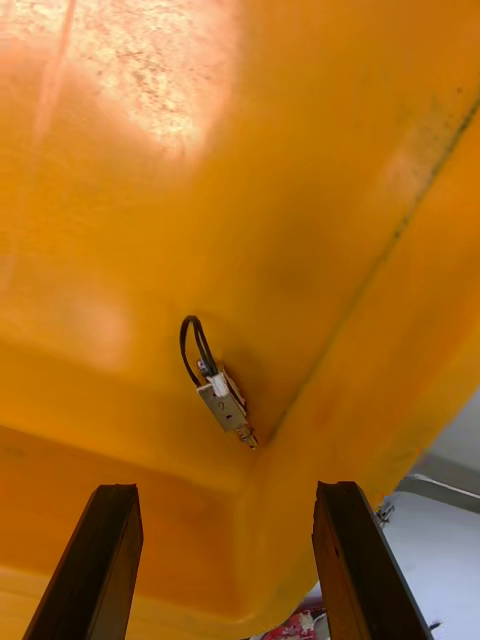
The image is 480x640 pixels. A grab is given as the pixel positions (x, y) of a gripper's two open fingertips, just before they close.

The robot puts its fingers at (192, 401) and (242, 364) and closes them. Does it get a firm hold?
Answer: Yes

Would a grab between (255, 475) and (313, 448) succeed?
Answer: No

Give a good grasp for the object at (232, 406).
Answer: [[191, 406], [255, 377]]

